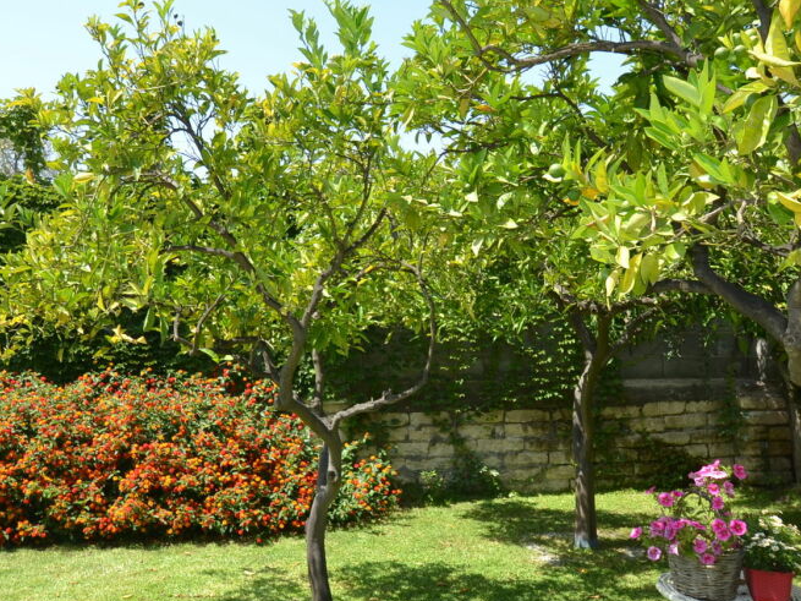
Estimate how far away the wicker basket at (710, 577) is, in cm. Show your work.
Opposite edges: (669, 576), (742, 572)
Actual size ≈ 32.4 cm
Size in pixels = √((742 − 669)² + (576 − 572)²) = 73 px
Focal length ≈ 830 px
Distance = focal length × actual size / size in pixels = 830 × 32.4 / 73 = 368.4 cm
